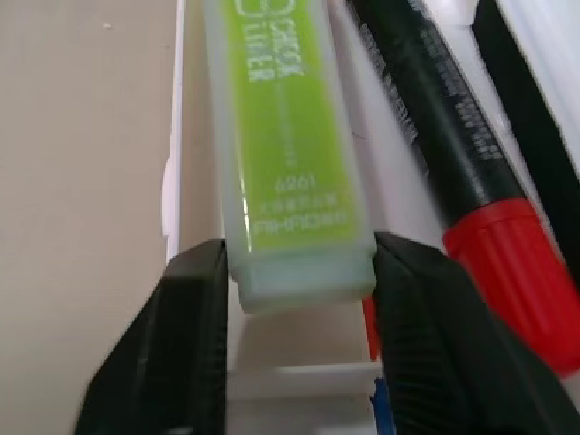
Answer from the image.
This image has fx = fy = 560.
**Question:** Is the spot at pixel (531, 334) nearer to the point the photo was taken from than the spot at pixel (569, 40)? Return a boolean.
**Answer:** true

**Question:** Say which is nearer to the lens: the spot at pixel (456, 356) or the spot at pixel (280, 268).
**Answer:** the spot at pixel (456, 356)

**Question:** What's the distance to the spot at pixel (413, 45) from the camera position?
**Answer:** ~144 mm

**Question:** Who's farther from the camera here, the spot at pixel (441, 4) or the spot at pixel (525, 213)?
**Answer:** the spot at pixel (441, 4)

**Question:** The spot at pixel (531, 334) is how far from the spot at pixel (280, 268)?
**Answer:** ~53 mm

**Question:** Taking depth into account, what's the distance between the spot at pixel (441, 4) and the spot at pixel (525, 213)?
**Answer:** ~85 mm

